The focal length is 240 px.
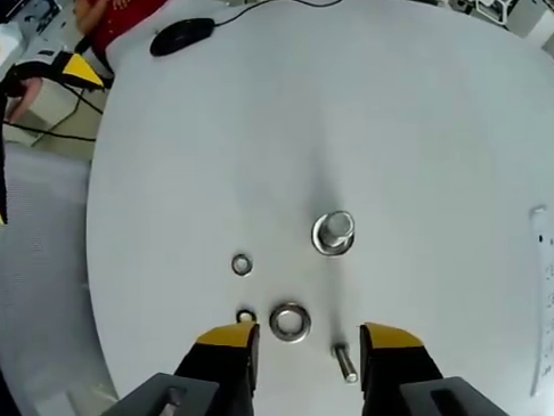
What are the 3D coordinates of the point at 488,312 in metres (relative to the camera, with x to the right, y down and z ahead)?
(0.224, 0.110, 0.166)

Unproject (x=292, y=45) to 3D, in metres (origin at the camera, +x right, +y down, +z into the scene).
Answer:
(0.016, -0.222, 0.274)

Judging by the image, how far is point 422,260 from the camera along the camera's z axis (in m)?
0.192

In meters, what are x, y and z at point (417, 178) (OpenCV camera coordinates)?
(0.139, -0.032, 0.211)

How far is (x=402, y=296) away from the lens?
0.613 ft

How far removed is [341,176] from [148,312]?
241 millimetres

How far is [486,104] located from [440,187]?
0.601 ft

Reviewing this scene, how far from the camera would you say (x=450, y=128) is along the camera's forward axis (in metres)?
0.220

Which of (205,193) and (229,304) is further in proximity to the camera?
(205,193)

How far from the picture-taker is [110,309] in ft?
0.720

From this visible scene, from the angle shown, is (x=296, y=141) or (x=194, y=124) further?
(x=194, y=124)

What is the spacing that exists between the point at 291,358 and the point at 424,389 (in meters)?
0.165

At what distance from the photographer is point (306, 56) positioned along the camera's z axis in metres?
0.266

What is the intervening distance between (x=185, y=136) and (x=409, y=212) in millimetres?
251

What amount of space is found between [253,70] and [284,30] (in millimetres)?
98

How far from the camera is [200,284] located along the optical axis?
21.3 centimetres

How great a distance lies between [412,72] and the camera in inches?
9.63

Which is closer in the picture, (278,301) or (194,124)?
(278,301)

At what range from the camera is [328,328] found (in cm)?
18.9

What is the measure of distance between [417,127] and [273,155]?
163 mm

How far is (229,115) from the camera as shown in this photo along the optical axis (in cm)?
25.4
